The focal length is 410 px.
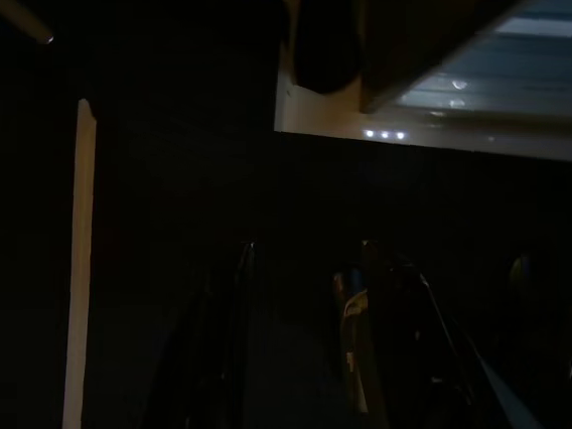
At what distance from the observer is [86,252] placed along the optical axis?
63.1 cm

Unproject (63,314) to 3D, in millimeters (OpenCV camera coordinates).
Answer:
(-346, 156, 632)

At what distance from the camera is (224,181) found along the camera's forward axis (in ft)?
2.073

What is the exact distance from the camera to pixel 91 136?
0.626 meters

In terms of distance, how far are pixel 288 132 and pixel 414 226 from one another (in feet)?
0.786

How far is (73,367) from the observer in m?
0.635

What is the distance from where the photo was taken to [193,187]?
0.633m

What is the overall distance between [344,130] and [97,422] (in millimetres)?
597

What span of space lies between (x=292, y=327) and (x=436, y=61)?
427mm

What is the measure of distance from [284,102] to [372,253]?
554mm

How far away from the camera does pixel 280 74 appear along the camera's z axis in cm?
61.8

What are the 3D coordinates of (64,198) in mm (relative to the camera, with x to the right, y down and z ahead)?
(-344, -24, 630)

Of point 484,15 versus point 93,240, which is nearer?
point 484,15

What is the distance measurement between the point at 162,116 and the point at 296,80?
0.213 m

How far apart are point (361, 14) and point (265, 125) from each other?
8.52 inches

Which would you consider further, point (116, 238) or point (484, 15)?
point (116, 238)

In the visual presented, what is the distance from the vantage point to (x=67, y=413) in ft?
2.093

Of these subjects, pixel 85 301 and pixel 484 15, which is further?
pixel 85 301

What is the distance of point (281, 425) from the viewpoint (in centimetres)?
63.8

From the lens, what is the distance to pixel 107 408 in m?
0.637

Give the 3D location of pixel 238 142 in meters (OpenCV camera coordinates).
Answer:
(-0.074, -0.111, 0.627)
